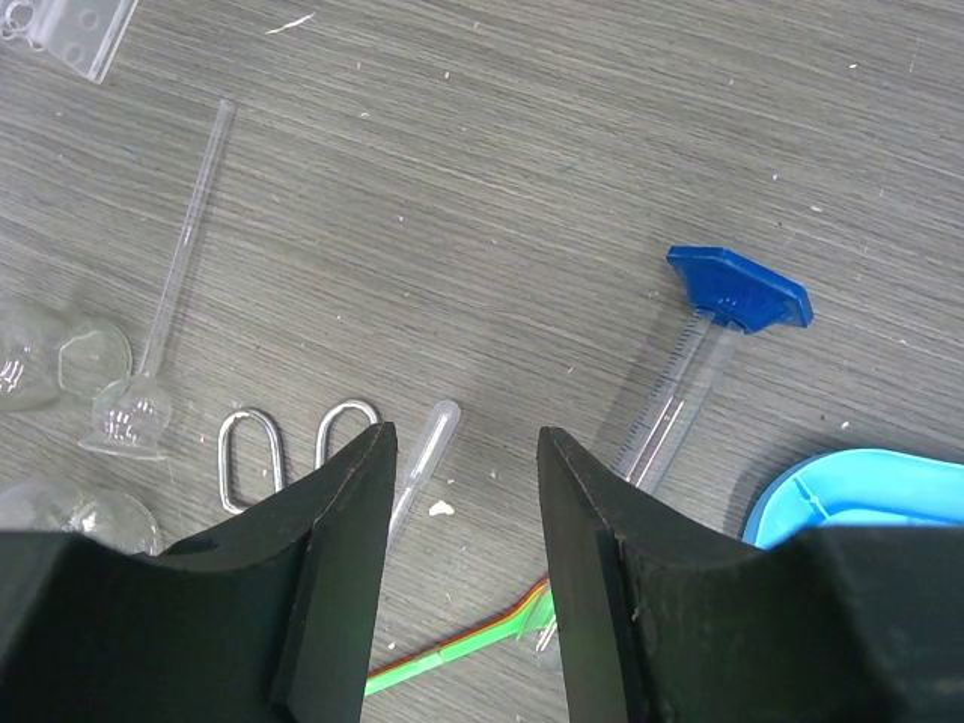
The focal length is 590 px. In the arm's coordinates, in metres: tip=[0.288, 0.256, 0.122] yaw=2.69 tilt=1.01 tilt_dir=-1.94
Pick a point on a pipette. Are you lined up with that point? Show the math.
Pipette: pixel (443, 420)
Going straight down, the gripper lands at: (501, 441)
Offset right in the picture ≈ -0.024 m
Offset up in the picture ≈ 0.009 m
Picture right, in the arm's axes = (cos(yaw), sin(yaw)) = (cos(2.69), sin(2.69)) = (-0.900, 0.436)
Picture up, in the arm's axes = (-sin(yaw), cos(yaw)) = (-0.436, -0.900)
Move = offset right * picture right + offset up * picture up = -0.024 * (-0.900, 0.436) + 0.009 * (-0.436, -0.900) = (0.018, -0.019) m
Goal = tip + move = (0.288, 0.256) + (0.018, -0.019) = (0.306, 0.237) m
Length of the move = sqrt(0.018^2 + (-0.019)^2) = 0.026 m
Lined up (within 0.02 m)? 0.026 >= 0.02, so no
